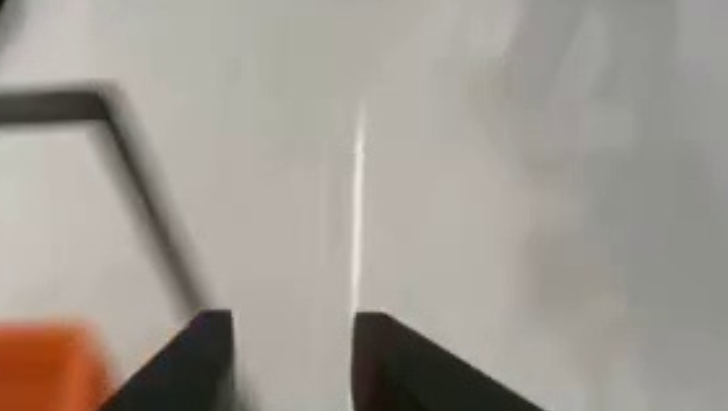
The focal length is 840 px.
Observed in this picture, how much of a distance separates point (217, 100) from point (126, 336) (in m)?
0.13

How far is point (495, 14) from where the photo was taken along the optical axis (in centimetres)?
43.1

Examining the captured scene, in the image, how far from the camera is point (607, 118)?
0.38m

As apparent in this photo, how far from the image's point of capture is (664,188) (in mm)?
359

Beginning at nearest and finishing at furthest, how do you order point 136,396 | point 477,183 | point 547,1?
1. point 136,396
2. point 477,183
3. point 547,1

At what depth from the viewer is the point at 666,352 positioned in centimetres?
31.8

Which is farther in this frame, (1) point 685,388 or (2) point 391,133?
(2) point 391,133

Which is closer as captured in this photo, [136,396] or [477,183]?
[136,396]

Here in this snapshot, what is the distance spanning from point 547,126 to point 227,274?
0.503 ft

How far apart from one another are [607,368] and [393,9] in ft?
0.70

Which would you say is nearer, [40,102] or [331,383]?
[40,102]

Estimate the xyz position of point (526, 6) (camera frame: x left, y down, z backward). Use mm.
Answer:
(-77, -98, -432)

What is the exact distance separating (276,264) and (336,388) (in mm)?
62

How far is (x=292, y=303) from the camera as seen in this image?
34.4 cm

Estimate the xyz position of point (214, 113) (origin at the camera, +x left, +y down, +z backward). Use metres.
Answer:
(0.075, -0.046, -0.411)

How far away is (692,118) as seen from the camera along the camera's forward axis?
38.0 cm

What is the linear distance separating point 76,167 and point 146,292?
8.8 centimetres

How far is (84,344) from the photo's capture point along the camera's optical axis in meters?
0.21

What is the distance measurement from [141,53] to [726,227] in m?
0.29

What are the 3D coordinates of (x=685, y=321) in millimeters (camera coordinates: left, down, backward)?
(-112, 41, -325)

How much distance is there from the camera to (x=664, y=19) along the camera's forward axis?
16.39 inches

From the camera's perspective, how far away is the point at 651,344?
320 mm

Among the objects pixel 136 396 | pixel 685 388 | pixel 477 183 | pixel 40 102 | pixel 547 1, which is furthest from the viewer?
pixel 547 1
